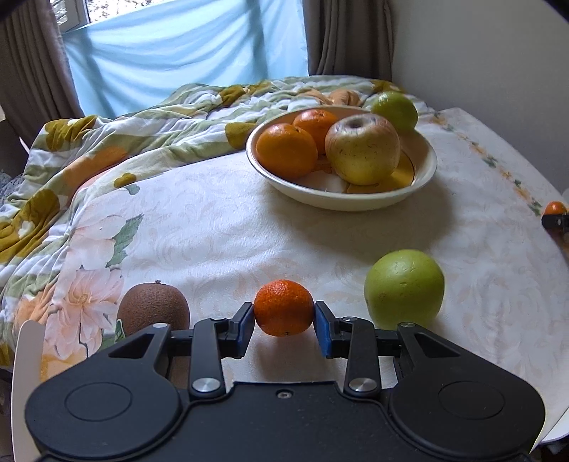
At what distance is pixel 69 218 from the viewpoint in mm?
572

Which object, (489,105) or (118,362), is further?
(489,105)

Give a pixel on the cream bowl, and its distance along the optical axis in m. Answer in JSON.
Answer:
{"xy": [356, 200], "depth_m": 0.192}

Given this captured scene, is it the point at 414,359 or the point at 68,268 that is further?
the point at 68,268

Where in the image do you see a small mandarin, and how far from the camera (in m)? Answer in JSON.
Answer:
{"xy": [282, 308], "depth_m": 0.126}

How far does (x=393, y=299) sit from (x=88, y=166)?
86.2 centimetres

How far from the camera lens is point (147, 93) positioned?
1.112 m

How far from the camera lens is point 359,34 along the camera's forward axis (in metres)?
0.999

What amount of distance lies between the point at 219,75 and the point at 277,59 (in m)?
0.332

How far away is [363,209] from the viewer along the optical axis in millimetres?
209

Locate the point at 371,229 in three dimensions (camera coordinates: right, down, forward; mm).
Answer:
(72, -16, 213)

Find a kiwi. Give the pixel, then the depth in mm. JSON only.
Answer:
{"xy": [154, 308], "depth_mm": 141}

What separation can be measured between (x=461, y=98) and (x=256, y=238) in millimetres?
1066

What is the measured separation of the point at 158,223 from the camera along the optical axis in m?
0.241

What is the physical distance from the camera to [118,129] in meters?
0.644

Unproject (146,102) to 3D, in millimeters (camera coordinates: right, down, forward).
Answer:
(-754, -799, 1145)

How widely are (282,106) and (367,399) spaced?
35.26 inches

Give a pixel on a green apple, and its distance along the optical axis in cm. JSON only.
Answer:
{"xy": [405, 288], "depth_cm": 12.9}

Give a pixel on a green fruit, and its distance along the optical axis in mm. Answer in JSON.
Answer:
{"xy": [395, 109], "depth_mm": 234}

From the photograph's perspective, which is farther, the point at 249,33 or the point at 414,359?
the point at 249,33

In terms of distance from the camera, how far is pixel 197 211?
246 mm

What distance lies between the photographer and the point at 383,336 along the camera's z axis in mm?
92

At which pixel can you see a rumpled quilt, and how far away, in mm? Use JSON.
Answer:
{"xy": [106, 142], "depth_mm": 632}
